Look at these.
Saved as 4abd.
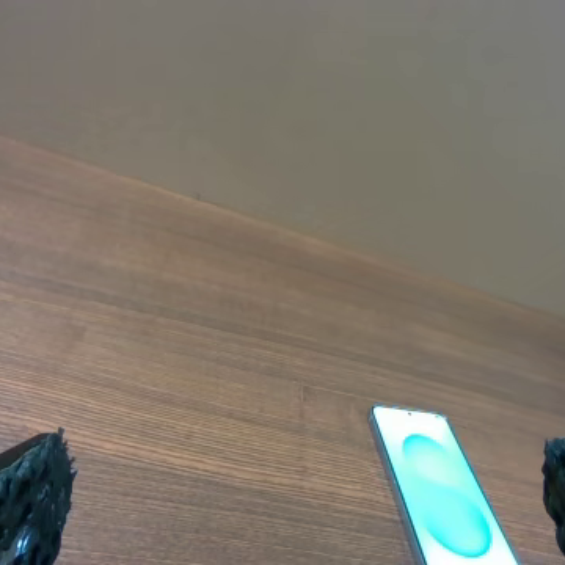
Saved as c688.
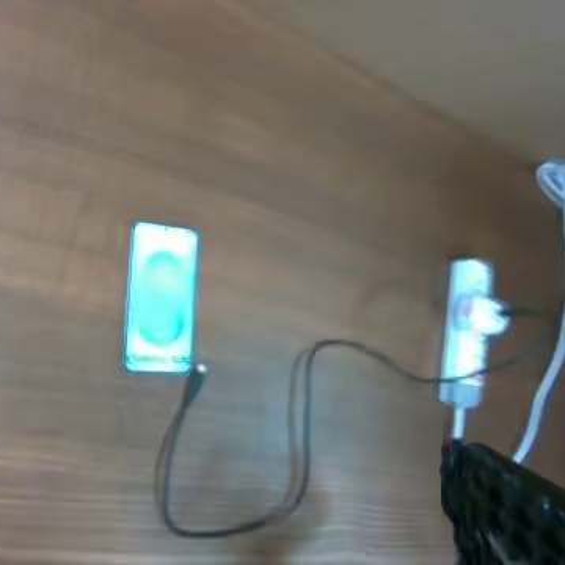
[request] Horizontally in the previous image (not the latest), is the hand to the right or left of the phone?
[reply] Left.
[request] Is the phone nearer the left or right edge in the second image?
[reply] Left.
